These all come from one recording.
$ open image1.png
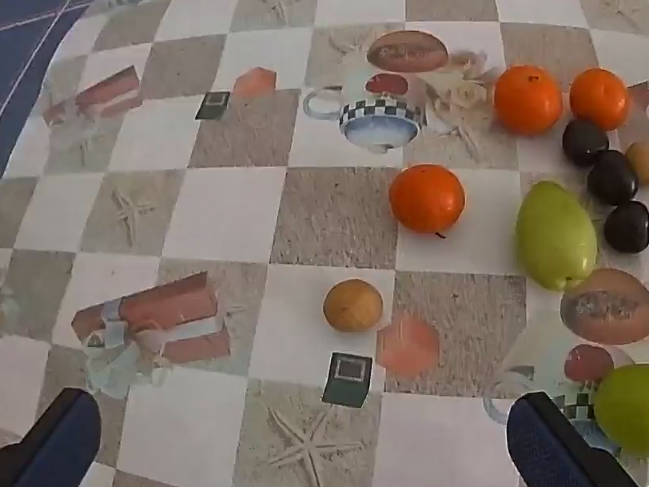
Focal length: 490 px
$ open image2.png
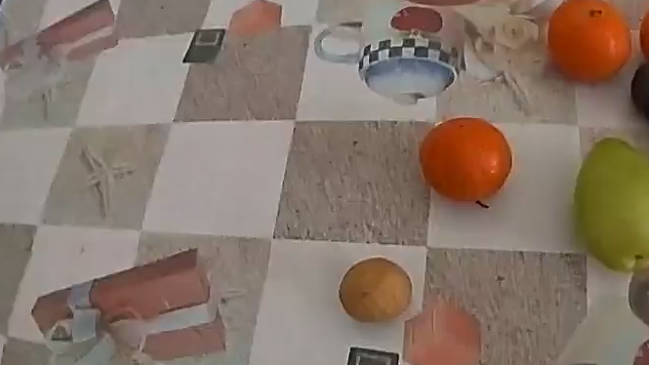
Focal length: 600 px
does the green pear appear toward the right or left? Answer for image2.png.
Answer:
Right.
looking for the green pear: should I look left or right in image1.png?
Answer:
Right.
